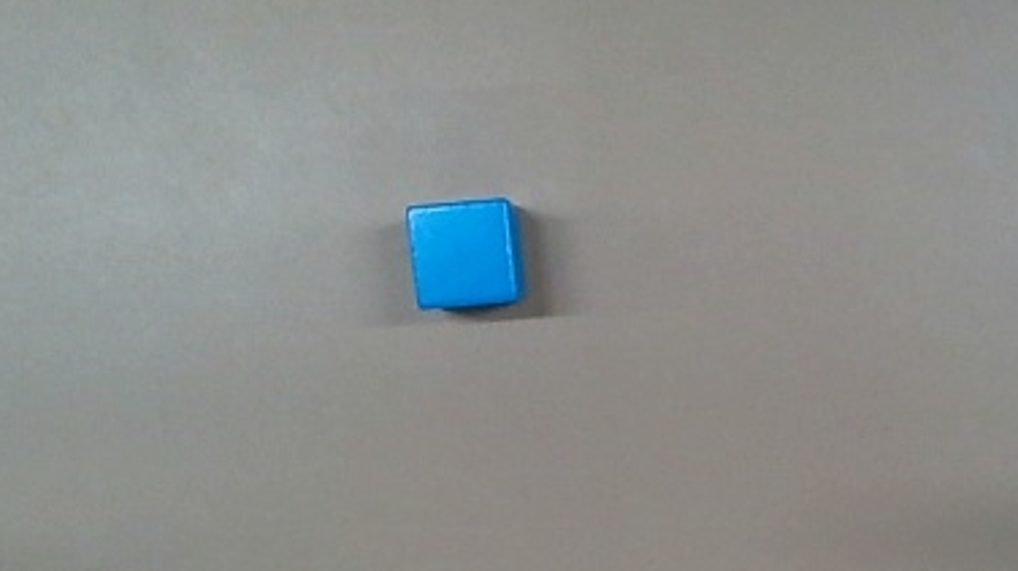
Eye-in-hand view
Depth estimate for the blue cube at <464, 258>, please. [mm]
Looks like 507 mm.

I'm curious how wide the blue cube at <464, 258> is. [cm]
5.2 cm, roughly.

